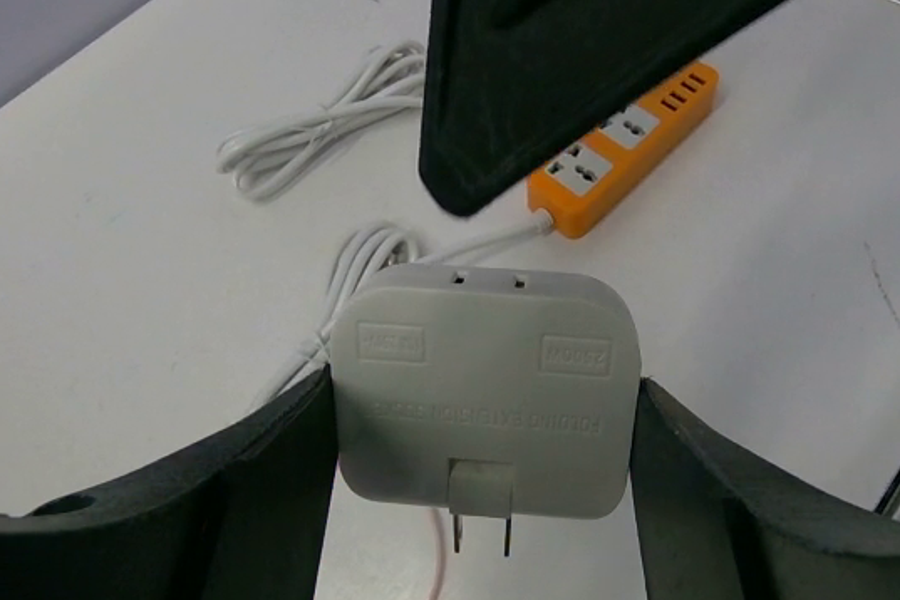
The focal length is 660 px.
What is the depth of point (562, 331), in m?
0.131
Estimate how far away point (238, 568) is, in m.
0.089
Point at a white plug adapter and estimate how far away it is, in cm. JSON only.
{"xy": [486, 382], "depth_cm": 13.6}
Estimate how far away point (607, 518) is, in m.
0.368
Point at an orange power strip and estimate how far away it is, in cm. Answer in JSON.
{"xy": [587, 181], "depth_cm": 42.9}
